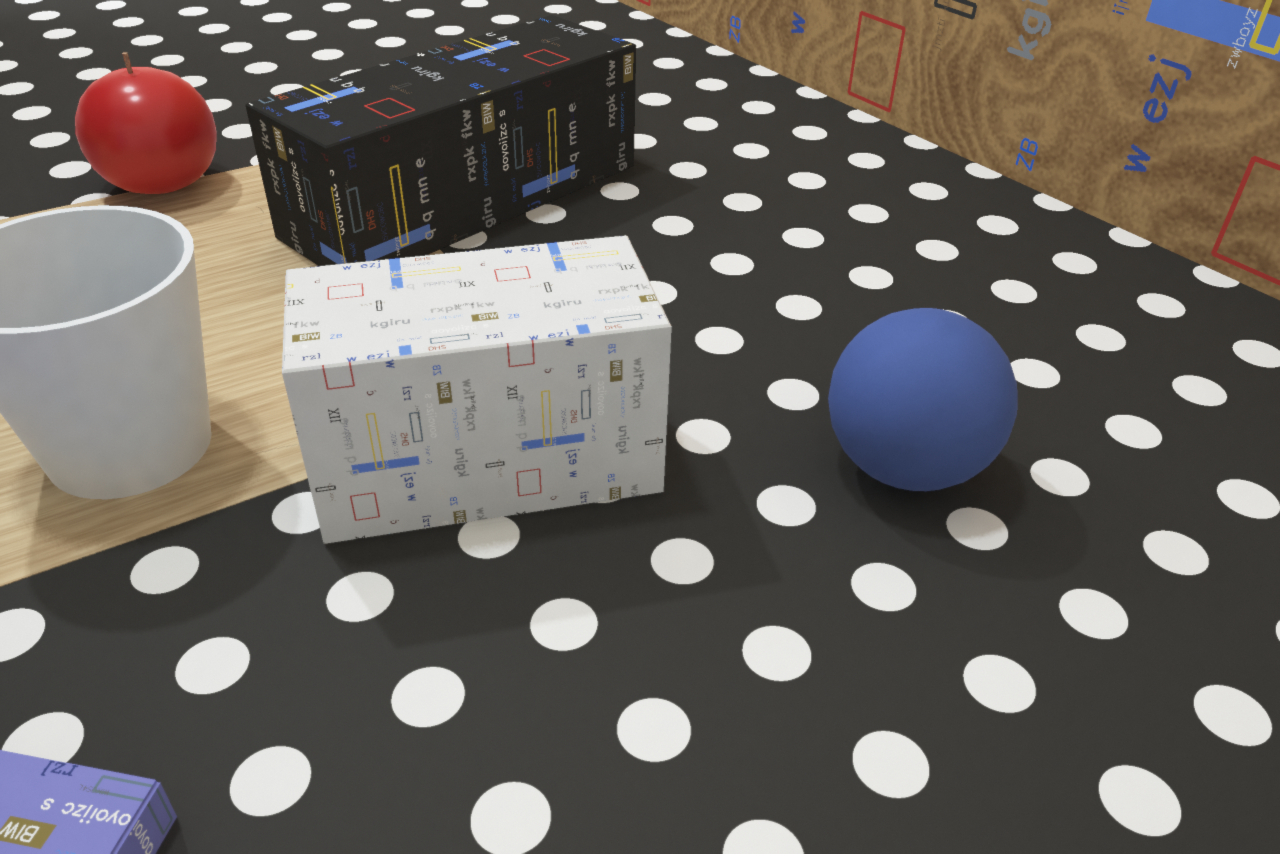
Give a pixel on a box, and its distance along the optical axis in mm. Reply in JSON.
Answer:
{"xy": [476, 384], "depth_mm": 331}

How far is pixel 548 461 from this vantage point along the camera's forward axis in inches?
14.11

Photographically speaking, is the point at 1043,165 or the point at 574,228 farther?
the point at 1043,165

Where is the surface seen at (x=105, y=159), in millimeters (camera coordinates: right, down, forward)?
(-273, -137, 524)

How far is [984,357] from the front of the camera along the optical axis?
34.9 cm

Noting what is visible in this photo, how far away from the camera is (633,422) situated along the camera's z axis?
35.7cm

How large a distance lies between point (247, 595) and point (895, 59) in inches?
19.77

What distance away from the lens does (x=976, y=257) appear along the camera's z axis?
526 millimetres

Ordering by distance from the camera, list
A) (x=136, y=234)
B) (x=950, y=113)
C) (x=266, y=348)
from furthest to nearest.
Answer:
(x=950, y=113)
(x=266, y=348)
(x=136, y=234)

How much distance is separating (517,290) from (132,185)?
303 mm

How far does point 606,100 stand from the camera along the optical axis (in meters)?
0.56

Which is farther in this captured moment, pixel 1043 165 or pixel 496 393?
pixel 1043 165

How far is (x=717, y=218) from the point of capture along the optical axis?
21.77 inches

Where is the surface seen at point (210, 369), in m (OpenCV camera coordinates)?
(-0.183, -0.024, 0.436)

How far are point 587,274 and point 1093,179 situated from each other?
34.1 centimetres

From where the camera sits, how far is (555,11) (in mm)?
821

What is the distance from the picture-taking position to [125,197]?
55.6cm

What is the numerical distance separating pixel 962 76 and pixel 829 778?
17.93 inches
